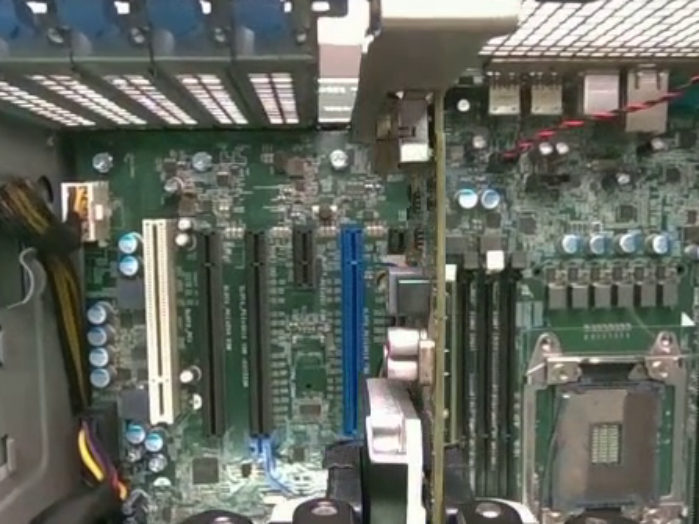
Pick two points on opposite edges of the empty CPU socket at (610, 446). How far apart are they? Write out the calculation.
Physical size ≈ 4.9 cm
Endpoints: (552, 443), (655, 449)
Apparent size = √((655 - 552)² + (449 - 443)²) = 103 px
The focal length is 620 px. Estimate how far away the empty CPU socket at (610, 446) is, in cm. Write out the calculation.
Distance = focal length × physical size / apparent size = 620 × 4.9 / 103 = 29.5 cm
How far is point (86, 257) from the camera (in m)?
0.26
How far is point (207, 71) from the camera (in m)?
0.17
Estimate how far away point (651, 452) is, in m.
0.28
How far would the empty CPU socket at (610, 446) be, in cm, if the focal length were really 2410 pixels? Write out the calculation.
Distance = focal length × physical size / apparent size = 2410 × 4.9 / 103 = 114.7 cm
